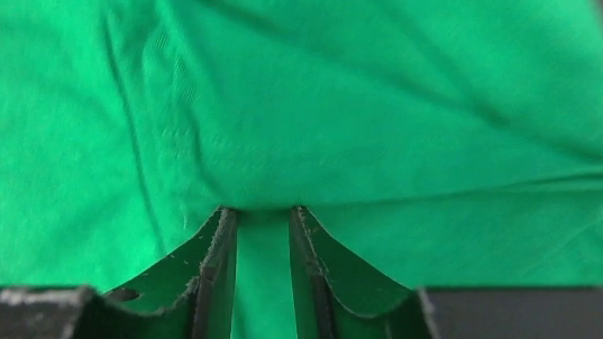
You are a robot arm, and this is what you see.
Say whether the arm needs to shift left or right to align with the green cloth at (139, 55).
(A) right
(B) left
Answer:
B
What is the depth gap between the gripper fingertips and the green cloth, along the approach direction only?
(A) 3.6 cm
(B) 6.8 cm
Answer:
A
